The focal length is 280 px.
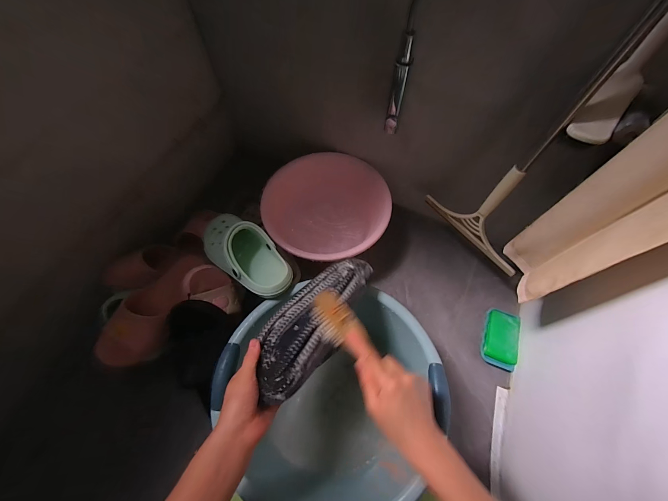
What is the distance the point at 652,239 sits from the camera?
309mm

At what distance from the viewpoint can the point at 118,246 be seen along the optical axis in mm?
662

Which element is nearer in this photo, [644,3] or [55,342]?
[644,3]

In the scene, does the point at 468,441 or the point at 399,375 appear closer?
the point at 399,375

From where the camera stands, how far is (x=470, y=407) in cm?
58.7

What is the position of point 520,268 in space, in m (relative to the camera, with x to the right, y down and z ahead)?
(0.347, 0.034, 0.525)

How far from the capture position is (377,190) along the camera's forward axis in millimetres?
735

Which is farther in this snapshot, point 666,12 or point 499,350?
point 499,350

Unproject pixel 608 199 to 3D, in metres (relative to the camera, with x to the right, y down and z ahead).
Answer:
(0.352, -0.066, 0.363)

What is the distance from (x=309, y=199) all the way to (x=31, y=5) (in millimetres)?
567

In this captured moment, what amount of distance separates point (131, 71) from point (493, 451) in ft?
3.51

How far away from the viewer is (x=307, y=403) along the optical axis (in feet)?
1.94

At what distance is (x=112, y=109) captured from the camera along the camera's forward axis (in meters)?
0.59

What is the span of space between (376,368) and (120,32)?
2.563ft

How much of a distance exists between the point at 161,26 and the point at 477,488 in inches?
38.17

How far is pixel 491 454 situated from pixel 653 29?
2.251ft

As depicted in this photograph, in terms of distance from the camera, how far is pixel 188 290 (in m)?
0.55

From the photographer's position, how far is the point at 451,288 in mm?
703

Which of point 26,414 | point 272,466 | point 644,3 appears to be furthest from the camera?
point 26,414

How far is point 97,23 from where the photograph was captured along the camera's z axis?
0.52 metres

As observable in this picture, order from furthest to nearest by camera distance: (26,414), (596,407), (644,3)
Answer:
(26,414) > (596,407) > (644,3)

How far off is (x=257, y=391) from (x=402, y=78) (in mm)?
521

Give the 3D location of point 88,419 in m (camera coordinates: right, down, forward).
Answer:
(-0.552, 0.379, 0.635)
